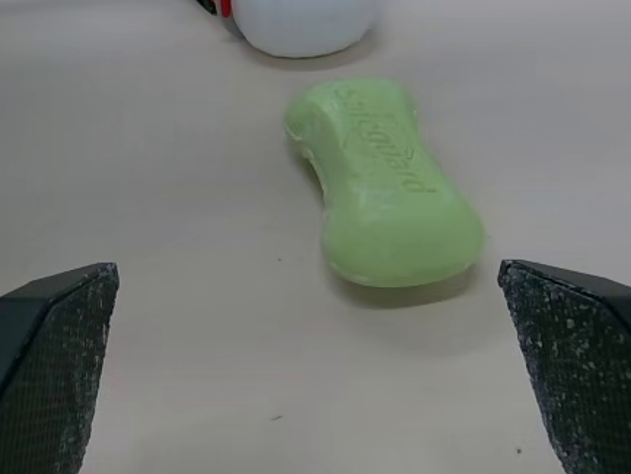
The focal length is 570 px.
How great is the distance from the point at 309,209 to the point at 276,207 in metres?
0.01

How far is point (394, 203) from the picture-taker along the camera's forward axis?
0.554ft

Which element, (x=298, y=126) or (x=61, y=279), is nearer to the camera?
(x=61, y=279)

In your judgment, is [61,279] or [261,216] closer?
[61,279]

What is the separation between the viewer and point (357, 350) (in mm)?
170

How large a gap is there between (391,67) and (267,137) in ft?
0.24

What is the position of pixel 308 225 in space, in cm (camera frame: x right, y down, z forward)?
(-0.3, -0.4, 19.9)

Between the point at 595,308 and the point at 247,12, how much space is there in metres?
0.21

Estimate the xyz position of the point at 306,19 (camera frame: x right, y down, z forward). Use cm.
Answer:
(-0.4, -9.3, 24.2)

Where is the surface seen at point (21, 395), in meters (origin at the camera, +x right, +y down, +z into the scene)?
(-0.033, 0.018, 0.061)

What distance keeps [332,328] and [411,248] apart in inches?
1.35

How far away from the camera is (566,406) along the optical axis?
0.09 meters

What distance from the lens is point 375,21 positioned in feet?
0.93

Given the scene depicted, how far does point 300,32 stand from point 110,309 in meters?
0.18

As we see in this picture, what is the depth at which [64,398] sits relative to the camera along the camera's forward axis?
0.240ft

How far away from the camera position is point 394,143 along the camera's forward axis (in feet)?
0.62

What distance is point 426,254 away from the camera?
166 millimetres

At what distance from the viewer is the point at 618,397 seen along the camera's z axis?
0.246 feet

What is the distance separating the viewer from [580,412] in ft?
0.27
